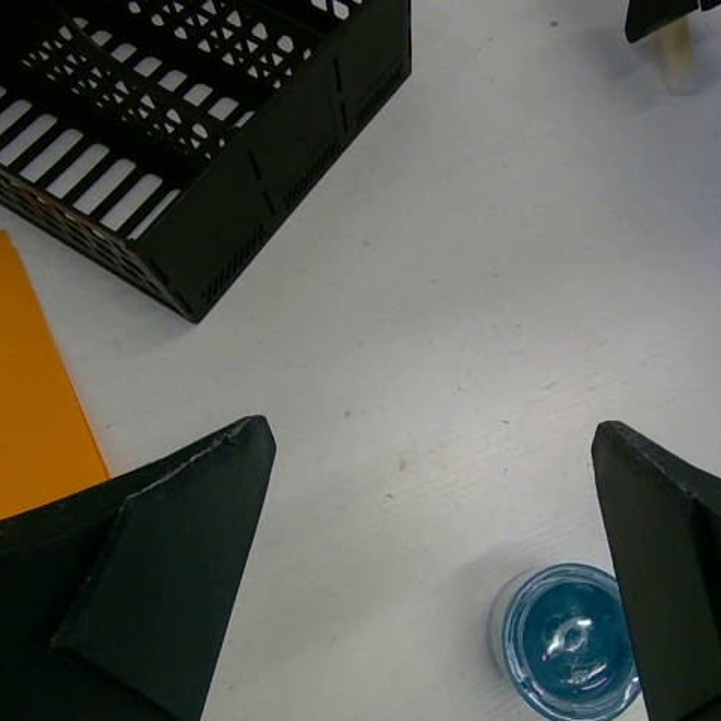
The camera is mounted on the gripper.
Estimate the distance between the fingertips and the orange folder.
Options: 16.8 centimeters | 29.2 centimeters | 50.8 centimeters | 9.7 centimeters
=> 29.2 centimeters
